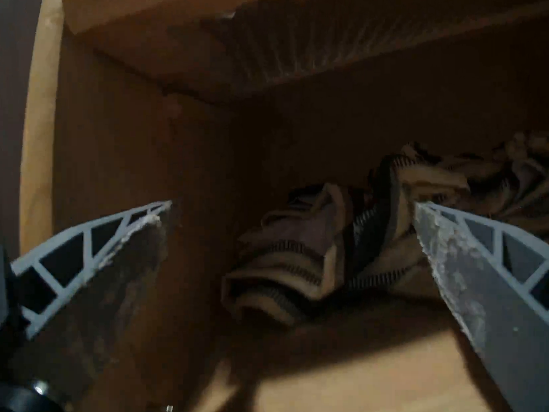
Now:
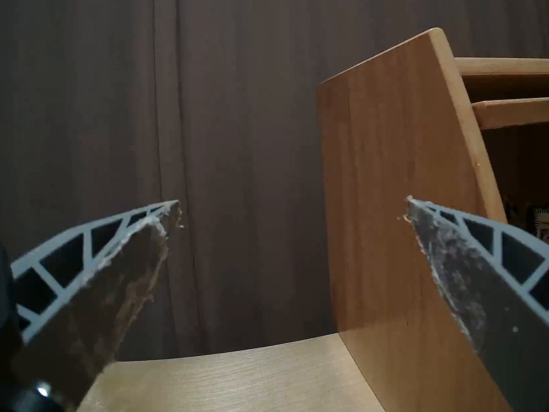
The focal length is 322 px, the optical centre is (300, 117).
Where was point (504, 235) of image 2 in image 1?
on the gripper
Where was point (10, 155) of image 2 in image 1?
hidden
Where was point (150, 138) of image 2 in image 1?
hidden
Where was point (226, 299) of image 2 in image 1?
hidden
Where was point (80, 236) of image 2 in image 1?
on the gripper
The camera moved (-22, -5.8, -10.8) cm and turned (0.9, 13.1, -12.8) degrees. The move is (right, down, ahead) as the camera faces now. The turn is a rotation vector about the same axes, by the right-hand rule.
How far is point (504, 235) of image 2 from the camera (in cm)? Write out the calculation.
Match in image 1: it moves with the camera, so can't triangulate
Depth ≈ 7.6 cm
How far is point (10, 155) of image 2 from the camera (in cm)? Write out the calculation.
Match in image 1: hidden, so can't triangulate
Depth ≈ 82.9 cm
